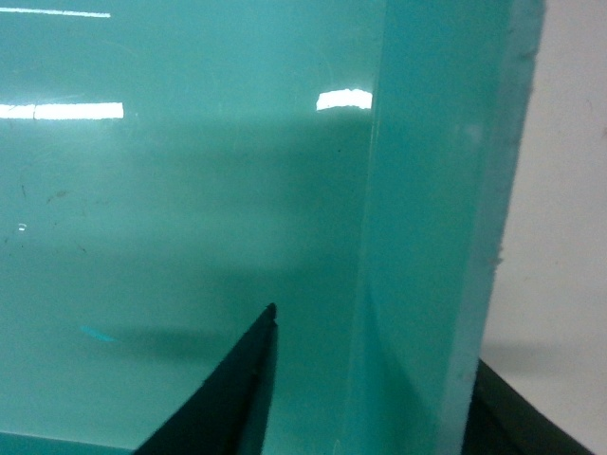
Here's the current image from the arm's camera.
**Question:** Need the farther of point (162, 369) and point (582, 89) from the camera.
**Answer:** Point (162, 369)

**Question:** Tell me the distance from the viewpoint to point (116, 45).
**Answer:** ~13.9 centimetres

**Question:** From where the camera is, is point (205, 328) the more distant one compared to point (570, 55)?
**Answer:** Yes

